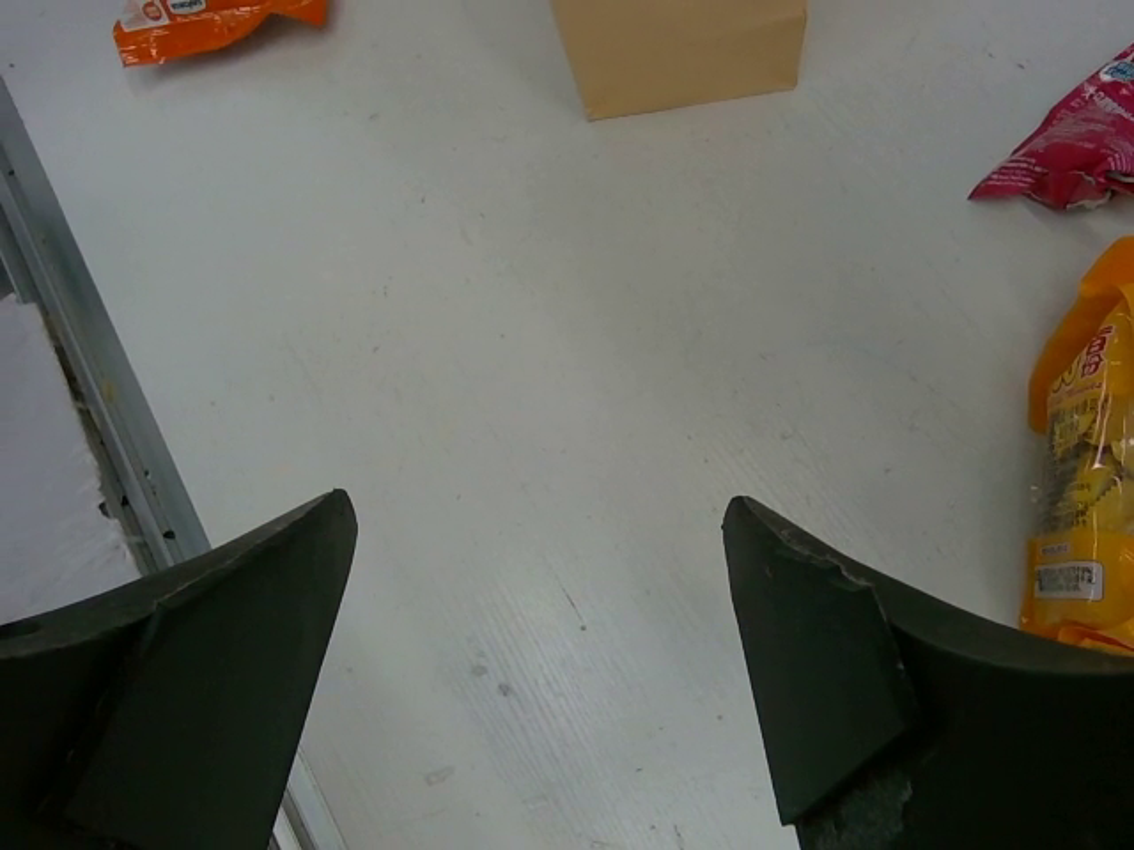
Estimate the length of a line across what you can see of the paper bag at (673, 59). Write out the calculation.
Physical size ≈ 11.3 cm
Edges: (569, 59), (798, 59)
Size in pixels = 798 - 569 = 229 px
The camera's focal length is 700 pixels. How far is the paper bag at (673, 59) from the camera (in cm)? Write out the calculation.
Depth = focal length × physical size / size in pixels = 700 × 11.3 / 229 = 34.5 cm
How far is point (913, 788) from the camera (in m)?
0.07
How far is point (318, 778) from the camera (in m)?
0.34
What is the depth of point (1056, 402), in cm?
27.8
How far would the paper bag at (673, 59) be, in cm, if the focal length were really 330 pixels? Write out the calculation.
Depth = focal length × physical size / size in pixels = 330 × 11.3 / 229 = 16.3 cm
